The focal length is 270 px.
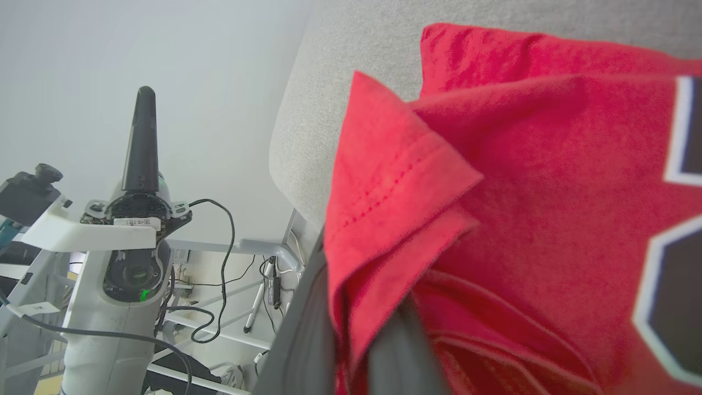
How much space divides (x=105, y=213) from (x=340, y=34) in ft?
1.012

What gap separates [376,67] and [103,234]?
26.8cm

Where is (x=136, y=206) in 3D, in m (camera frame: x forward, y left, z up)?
(0.223, 0.181, -0.010)

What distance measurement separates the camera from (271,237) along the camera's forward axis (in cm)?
97.5

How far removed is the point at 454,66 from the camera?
0.146 meters

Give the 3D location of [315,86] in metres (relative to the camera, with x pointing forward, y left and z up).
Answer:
(0.358, 0.045, 0.145)

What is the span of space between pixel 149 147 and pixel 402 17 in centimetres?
24.5

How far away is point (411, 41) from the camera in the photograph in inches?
8.73

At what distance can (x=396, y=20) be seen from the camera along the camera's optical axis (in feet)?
0.794

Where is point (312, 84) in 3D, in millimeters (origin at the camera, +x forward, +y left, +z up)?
(369, 51, 153)

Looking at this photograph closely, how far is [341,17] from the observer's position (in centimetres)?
33.7

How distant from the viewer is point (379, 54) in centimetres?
25.4

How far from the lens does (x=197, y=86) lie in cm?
58.7

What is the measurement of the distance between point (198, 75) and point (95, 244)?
19.77 inches

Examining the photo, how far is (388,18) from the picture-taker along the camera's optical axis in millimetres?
254

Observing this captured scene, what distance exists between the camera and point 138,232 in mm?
214
